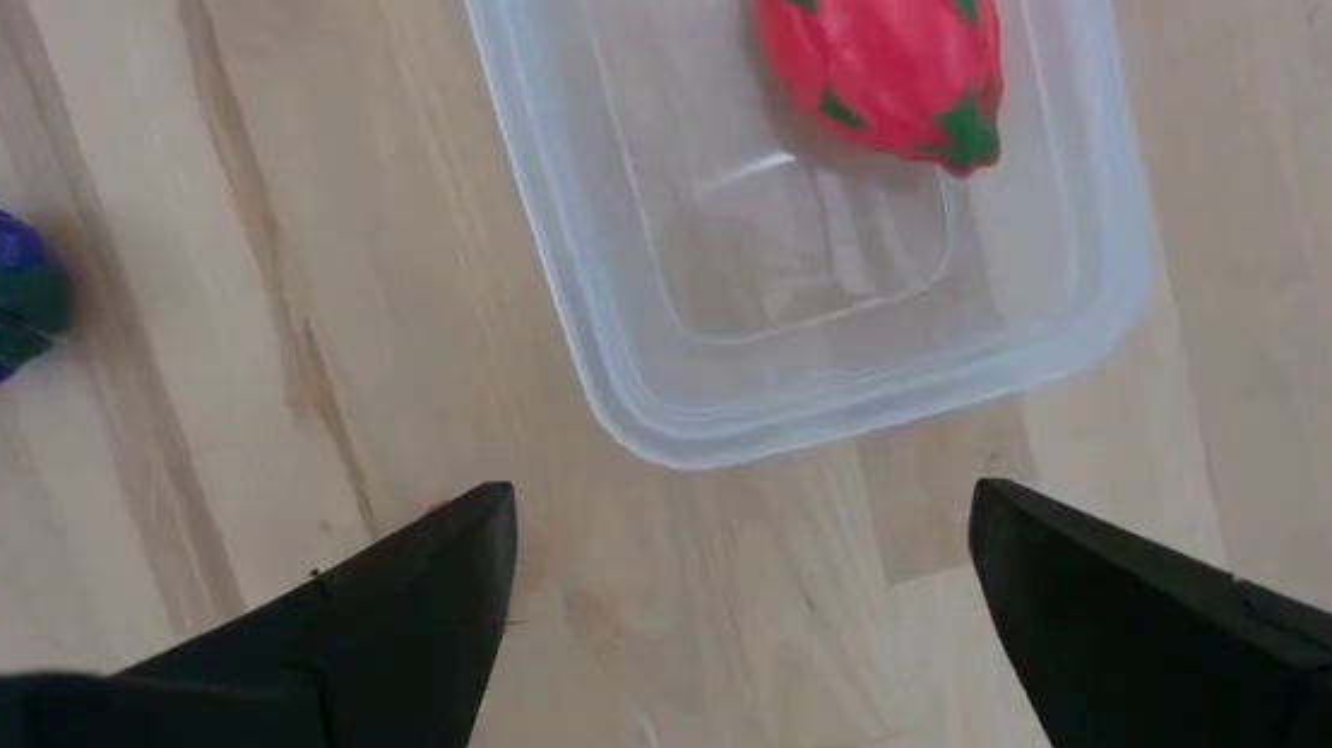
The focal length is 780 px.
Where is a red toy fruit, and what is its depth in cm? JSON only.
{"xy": [881, 18], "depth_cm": 15.9}
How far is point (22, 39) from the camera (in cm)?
21.3
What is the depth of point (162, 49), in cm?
21.2
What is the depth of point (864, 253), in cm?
21.1
